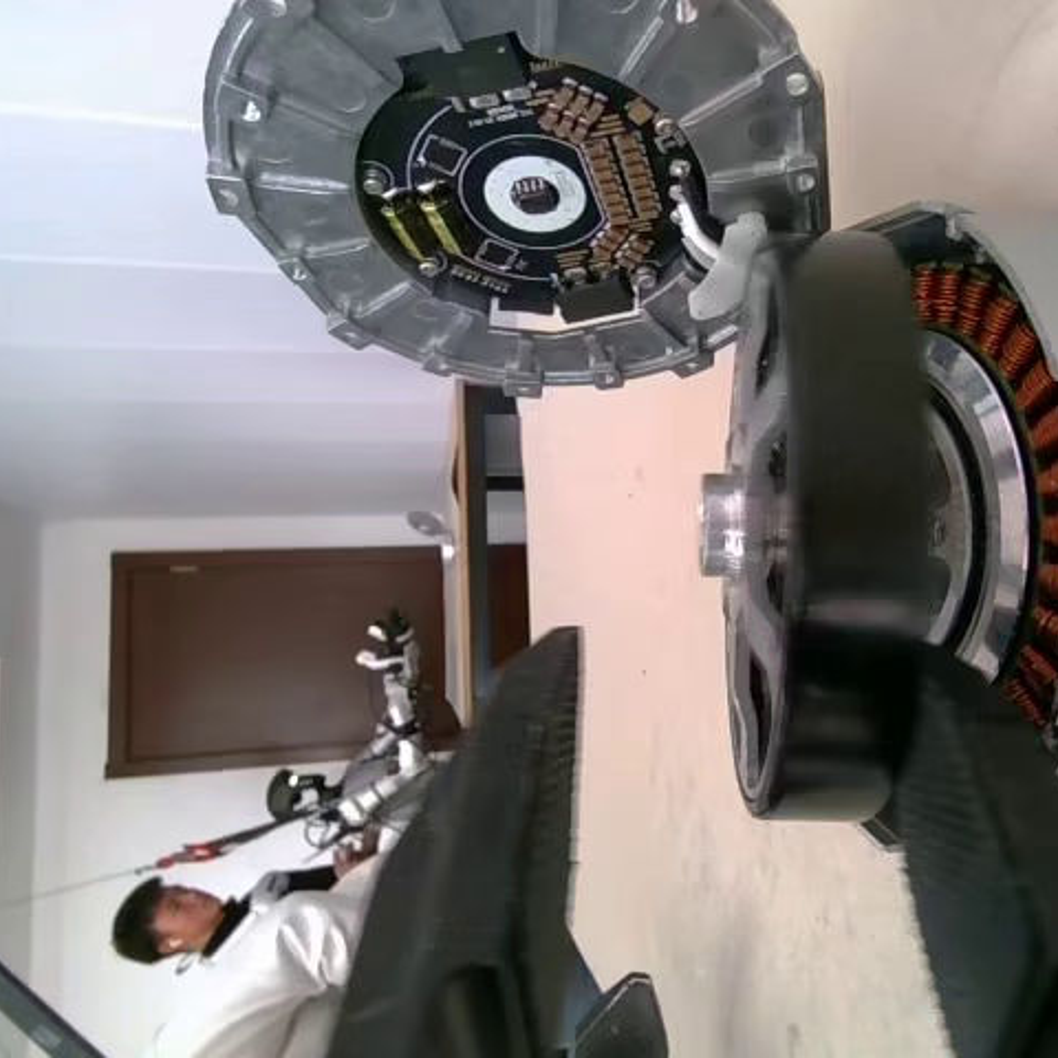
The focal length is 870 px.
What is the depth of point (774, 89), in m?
0.119
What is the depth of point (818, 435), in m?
0.079
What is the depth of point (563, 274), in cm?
15.2
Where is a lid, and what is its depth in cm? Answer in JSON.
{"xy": [501, 186], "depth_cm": 13.6}
